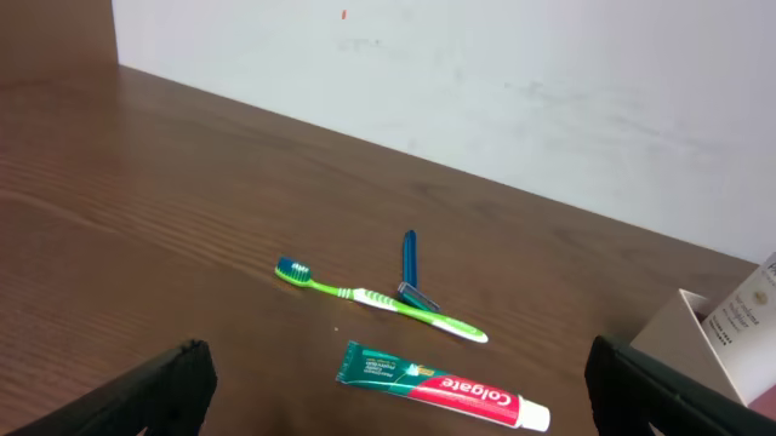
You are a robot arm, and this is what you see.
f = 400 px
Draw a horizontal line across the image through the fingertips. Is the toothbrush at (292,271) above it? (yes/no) yes
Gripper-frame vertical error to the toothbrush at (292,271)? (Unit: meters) down: 0.11
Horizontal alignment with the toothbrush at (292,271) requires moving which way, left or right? left
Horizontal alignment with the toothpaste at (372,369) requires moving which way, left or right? left
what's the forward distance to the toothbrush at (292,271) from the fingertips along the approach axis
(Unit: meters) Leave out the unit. 0.20
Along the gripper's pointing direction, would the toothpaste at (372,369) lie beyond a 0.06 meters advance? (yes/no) yes
